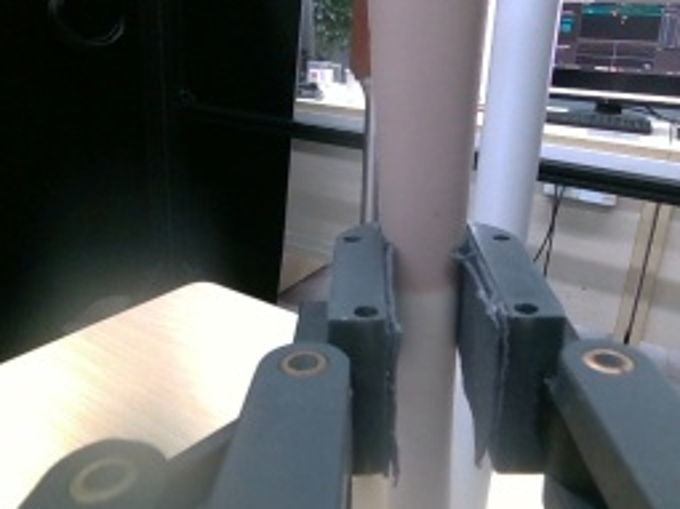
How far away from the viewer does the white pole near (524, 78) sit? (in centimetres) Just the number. 16.5
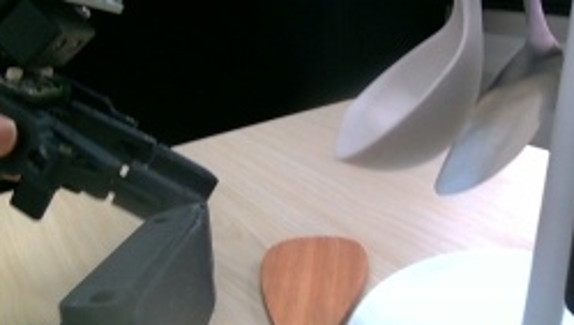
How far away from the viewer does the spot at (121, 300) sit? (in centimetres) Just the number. 6.6
